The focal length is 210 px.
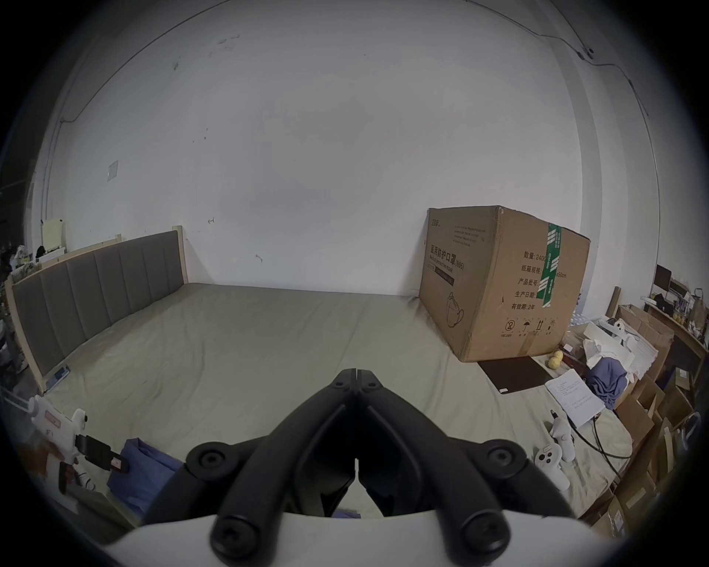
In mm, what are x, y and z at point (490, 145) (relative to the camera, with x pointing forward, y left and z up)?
(893, -811, 823)

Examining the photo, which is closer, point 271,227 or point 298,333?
point 298,333

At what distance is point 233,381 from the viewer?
1.484ft

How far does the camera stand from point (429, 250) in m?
1.036

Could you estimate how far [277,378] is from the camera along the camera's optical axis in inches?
19.47

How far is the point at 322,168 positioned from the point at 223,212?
0.628 metres

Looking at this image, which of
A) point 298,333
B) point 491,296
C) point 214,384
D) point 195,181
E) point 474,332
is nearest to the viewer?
point 214,384

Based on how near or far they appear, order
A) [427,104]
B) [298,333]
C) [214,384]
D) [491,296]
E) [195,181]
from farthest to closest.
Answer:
[195,181] → [427,104] → [298,333] → [491,296] → [214,384]

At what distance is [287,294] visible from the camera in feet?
3.525

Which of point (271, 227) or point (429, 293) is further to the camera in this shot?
point (271, 227)

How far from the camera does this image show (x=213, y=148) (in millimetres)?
905

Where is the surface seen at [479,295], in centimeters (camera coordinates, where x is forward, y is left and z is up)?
(55.5, -37.2, -3.3)

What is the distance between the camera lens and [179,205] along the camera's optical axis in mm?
1001

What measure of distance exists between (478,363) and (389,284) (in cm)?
67.8

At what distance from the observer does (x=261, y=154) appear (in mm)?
941

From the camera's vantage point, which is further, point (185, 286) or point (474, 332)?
point (185, 286)

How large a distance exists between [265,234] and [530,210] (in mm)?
1666

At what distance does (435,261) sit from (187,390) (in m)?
1.053

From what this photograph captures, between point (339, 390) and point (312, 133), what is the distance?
3.928 feet

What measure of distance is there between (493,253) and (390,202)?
0.669 m

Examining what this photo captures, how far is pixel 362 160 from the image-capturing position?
96.6 centimetres

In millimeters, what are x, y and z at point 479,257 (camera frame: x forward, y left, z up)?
(559, -379, 81)

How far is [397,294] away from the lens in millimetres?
1198
